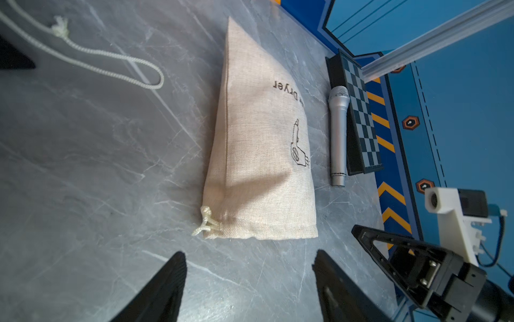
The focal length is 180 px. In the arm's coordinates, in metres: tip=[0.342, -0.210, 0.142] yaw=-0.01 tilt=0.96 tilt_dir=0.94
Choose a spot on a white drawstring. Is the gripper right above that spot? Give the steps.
White drawstring: pixel (119, 76)
Where the gripper would land: (174, 235)
Error right in the image ≈ -0.070 m
Error up in the image ≈ 0.145 m
Image right, in the arm's axes = (cos(yaw), sin(yaw)) = (cos(-0.01), sin(-0.01)) = (1.000, -0.010)
Image up, in the arm's axes = (-sin(yaw), cos(yaw)) = (0.010, 1.000)
Move = error right × image right + error up × image up = -0.070 × (1.000, -0.010) + 0.145 × (0.010, 1.000) = (-0.069, 0.146) m
New position = tip + move = (0.342, -0.210) + (-0.069, 0.146) = (0.273, -0.064) m
Distance to move = √((-0.069)² + 0.146²) = 0.161 m
Lined up (within 0.02 m)? 0.161 ≥ 0.02, so no
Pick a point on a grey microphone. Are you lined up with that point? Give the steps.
Grey microphone: pixel (337, 133)
Where the gripper would land: (174, 235)
Error right in the image ≈ 0.336 m
Error up in the image ≈ 0.185 m
Image right, in the arm's axes = (cos(yaw), sin(yaw)) = (cos(-0.01), sin(-0.01)) = (1.000, -0.010)
Image up, in the arm's axes = (-sin(yaw), cos(yaw)) = (0.010, 1.000)
Move = error right × image right + error up × image up = 0.336 × (1.000, -0.010) + 0.185 × (0.010, 1.000) = (0.338, 0.182) m
New position = tip + move = (0.342, -0.210) + (0.338, 0.182) = (0.680, -0.028) m
Distance to move = √(0.338² + 0.182²) = 0.384 m
Lined up (within 0.02 m)? 0.384 ≥ 0.02, so no
